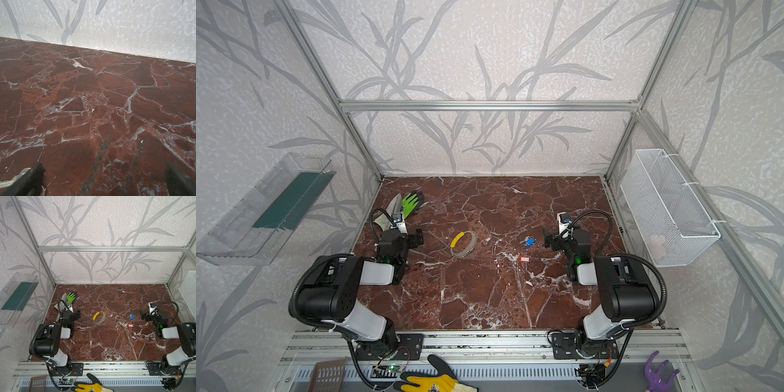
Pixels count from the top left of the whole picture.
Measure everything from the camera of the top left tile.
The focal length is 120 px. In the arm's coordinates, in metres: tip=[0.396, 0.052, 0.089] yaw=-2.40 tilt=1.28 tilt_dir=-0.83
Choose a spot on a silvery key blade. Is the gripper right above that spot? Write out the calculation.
Silvery key blade: pixel (9, 181)
Going straight down, the gripper lands at: (101, 194)
Error right in the picture ≈ -0.119 m
Error up in the picture ≈ 0.013 m
Picture right, in the arm's axes = (cos(yaw), sin(yaw)) = (cos(-2.40), sin(-2.40)) = (-0.737, -0.675)
Picture up, in the arm's axes = (-sin(yaw), cos(yaw)) = (0.675, -0.737)
Move = error right × picture right + error up × picture up = -0.119 × (-0.737, -0.675) + 0.013 × (0.675, -0.737) = (0.096, 0.071) m
New position = tip + move = (0.396, 0.052) + (0.096, 0.071) = (0.492, 0.123) m
Length of the move = √(0.096² + 0.071²) = 0.119 m
Lined up (within 0.02 m)? 0.119 ≥ 0.02, so no
